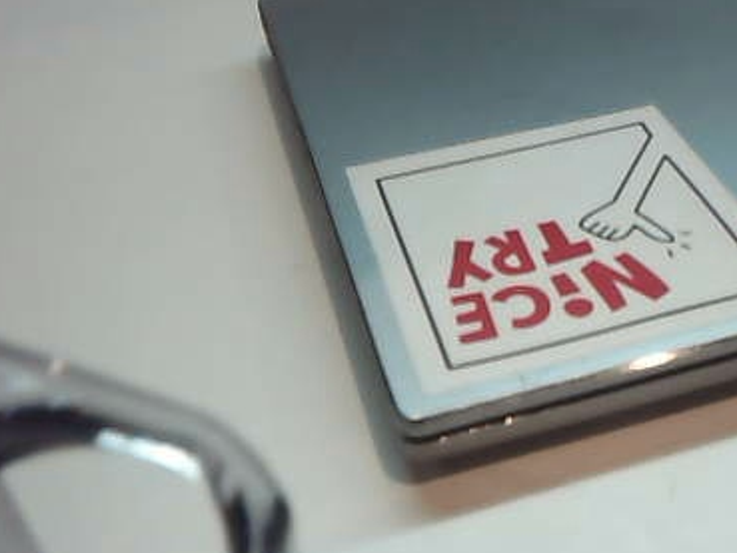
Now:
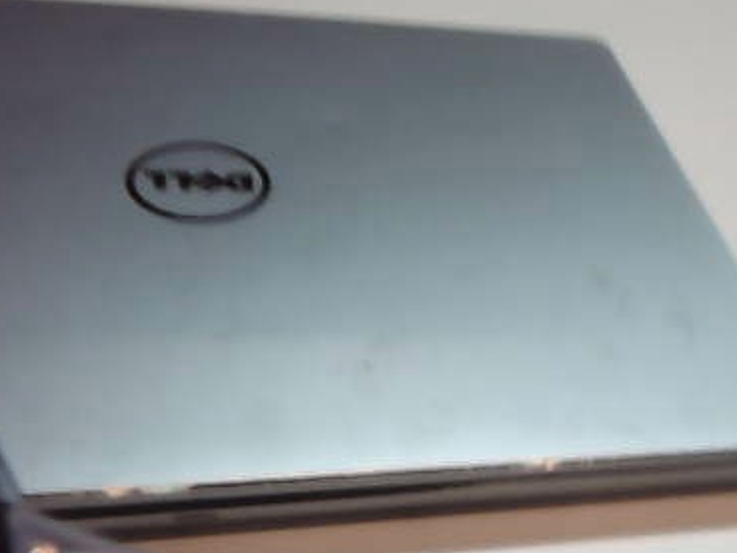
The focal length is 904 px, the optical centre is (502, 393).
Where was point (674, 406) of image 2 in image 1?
out of view
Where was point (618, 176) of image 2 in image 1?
out of view
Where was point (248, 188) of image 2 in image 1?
out of view
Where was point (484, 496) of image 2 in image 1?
out of view
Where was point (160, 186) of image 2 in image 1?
out of view
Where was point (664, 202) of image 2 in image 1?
out of view
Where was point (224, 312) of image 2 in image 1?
out of view
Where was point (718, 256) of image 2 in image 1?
out of view
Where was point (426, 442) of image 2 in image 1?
out of view
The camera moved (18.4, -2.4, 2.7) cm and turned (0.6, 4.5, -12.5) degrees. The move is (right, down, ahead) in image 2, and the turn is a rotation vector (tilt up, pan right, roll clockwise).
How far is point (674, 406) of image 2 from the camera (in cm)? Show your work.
Same point in image 1: out of view, so can't triangulate
Depth by eye: about 23.2 cm
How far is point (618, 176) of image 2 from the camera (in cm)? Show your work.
Same point in image 1: out of view, so can't triangulate
Depth by eye: about 30.6 cm
